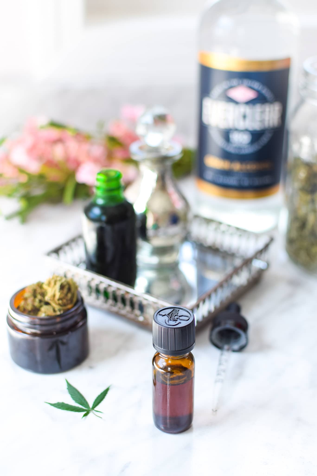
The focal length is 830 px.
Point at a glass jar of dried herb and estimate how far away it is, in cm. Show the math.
Position in the image: (47, 326)
Opposite edges: (45, 372), (50, 277)
Size in pixels = sqrt((50 - 45)^2 + (372 - 277)^2) = 95 px
True size: about 6.2 cm
Depth = focal length * true size / size in pixels = 830 * 6.2 / 95 = 54.2 cm
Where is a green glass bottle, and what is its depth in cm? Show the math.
Position in the image: (110, 230)
Opposite edges: (104, 170), (115, 279)
Size in pixels = sqrt((115 - 104)^2 + (279 - 170)^2) = 110 px
True size: about 7.9 cm
Depth = focal length * true size / size in pixels = 830 * 7.9 / 110 = 59.6 cm
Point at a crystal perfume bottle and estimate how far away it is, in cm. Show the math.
Position in the image: (158, 190)
Opposite edges: (153, 107), (160, 264)
Size in pixels = sqrt((160 - 153)^2 + (264 - 107)^2) = 157 px
True size: about 12.1 cm
Depth = focal length * true size / size in pixels = 830 * 12.1 / 157 = 64.0 cm
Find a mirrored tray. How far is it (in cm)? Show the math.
Position in the image: (183, 282)
Opposite edges: (53, 271), (266, 262)
Size in pixels = sqrt((266 - 53)^2 + (271 - 262)^2) = 213 px
True size: about 16.6 cm
Depth = focal length * true size / size in pixels = 830 * 16.6 / 213 = 64.7 cm
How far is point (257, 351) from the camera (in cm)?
58.3
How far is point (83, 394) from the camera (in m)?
0.542
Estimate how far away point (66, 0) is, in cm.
85.3
